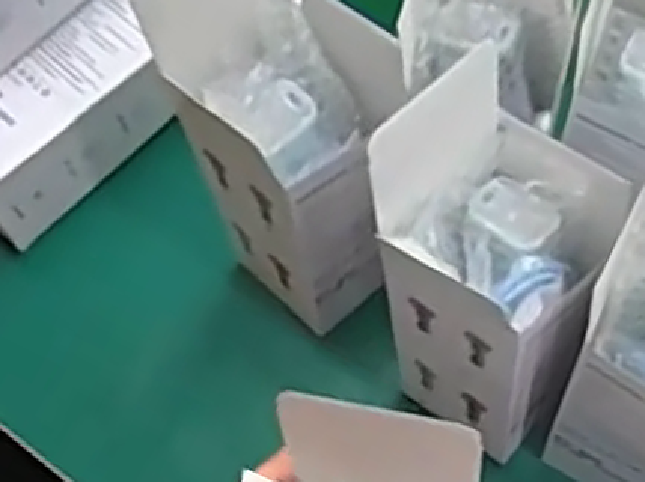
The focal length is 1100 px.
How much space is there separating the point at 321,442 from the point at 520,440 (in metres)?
0.239

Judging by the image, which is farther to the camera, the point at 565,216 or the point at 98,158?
the point at 98,158

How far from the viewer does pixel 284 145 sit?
0.507 m

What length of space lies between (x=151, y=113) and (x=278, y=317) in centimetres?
14.1

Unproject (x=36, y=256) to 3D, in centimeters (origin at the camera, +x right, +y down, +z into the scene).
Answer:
(-16.8, 1.0, 68.6)

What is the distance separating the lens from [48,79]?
64.3 centimetres

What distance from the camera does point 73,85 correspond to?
640mm

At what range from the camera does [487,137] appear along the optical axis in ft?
1.529

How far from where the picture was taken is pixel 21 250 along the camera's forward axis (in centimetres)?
67.8

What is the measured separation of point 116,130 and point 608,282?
13.09 inches

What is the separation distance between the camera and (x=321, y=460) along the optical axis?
38.5 cm

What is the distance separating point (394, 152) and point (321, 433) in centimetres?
11.1

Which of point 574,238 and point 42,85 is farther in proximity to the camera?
point 42,85

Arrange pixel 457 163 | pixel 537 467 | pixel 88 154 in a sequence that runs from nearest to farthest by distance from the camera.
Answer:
pixel 457 163
pixel 537 467
pixel 88 154

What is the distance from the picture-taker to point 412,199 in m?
0.447

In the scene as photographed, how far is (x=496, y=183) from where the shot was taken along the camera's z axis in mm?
492

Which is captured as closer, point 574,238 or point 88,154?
point 574,238

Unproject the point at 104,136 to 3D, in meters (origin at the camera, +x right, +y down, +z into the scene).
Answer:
(-0.123, -0.059, 0.658)

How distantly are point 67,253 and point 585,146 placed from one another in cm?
32.6

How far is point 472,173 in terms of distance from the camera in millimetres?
475

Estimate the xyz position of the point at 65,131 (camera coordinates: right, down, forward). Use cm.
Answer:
(-13.8, -5.9, 63.1)

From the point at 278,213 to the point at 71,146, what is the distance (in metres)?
0.167

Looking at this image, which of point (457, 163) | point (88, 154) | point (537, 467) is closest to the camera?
point (457, 163)
